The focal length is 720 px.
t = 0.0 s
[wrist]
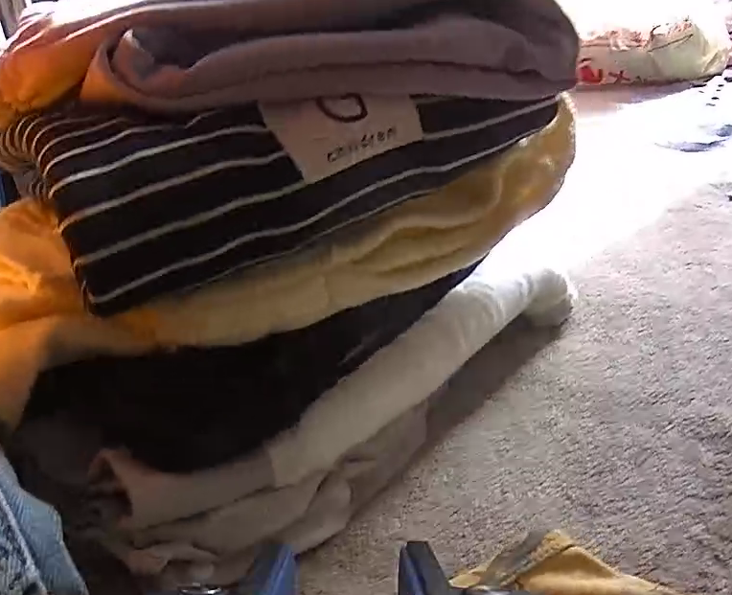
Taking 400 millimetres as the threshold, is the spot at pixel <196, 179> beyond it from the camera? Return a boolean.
False
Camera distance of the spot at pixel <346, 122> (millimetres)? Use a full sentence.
The spot at pixel <346, 122> has a depth from the camera of 230 millimetres.
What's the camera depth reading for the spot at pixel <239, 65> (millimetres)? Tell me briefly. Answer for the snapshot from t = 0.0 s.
The spot at pixel <239, 65> sits 220 millimetres from the camera.
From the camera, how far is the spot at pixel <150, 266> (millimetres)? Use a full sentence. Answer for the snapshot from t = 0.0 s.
The depth at the spot at pixel <150, 266> is 202 millimetres.
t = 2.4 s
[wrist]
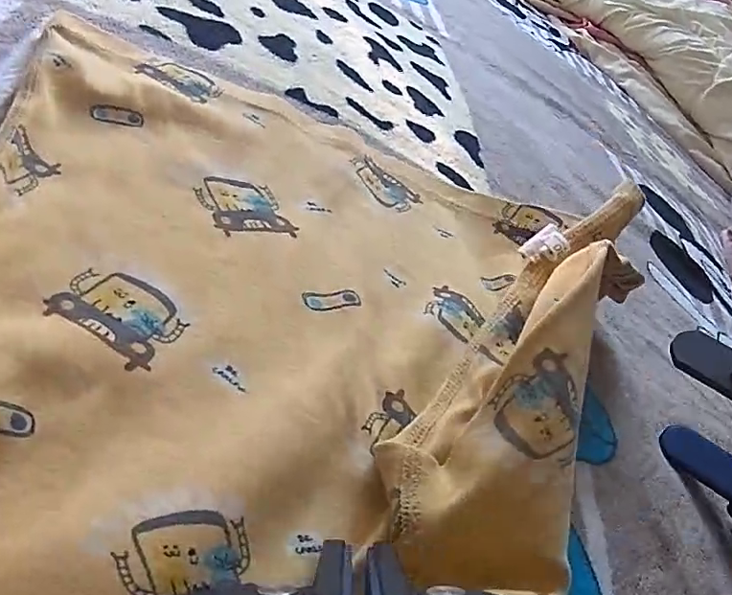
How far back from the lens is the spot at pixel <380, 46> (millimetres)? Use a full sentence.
From the viewpoint of this photo, the spot at pixel <380, 46> is 436 millimetres away.
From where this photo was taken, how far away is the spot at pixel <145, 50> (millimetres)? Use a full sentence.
The spot at pixel <145, 50> is at a depth of 282 millimetres.
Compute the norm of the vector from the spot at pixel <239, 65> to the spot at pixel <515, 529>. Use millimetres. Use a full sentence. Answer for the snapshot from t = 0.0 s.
The vector from the spot at pixel <239, 65> to the spot at pixel <515, 529> has a length of 179 millimetres.
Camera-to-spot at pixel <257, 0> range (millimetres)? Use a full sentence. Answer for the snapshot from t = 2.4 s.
From where the picture was taken, the spot at pixel <257, 0> is about 383 millimetres away.
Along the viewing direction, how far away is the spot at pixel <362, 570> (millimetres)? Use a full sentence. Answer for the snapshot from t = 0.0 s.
The picture puts the spot at pixel <362, 570> at a depth of 222 millimetres.
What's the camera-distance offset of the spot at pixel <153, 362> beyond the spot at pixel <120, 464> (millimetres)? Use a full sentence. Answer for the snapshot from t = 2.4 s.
The additional distance from the camera to the spot at pixel <153, 362>, beyond the spot at pixel <120, 464>, is 25 millimetres.
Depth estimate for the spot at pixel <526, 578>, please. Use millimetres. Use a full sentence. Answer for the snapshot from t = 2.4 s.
Along the camera's viewing axis, the spot at pixel <526, 578> is 168 millimetres out.
